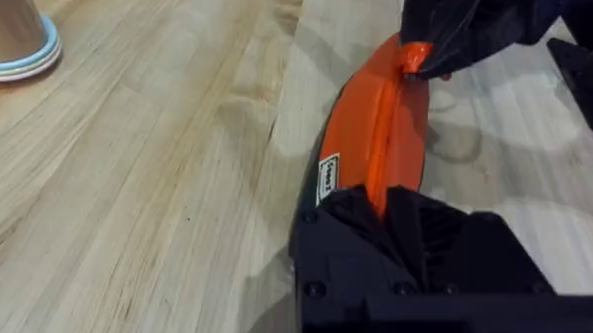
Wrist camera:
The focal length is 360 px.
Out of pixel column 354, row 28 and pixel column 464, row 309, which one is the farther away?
pixel column 354, row 28

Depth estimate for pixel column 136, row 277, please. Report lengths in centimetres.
21.9

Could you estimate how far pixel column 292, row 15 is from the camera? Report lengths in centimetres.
43.5

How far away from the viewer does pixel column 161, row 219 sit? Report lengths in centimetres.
24.6

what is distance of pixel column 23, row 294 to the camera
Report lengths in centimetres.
20.0

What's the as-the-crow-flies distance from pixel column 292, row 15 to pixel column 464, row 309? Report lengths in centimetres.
40.3

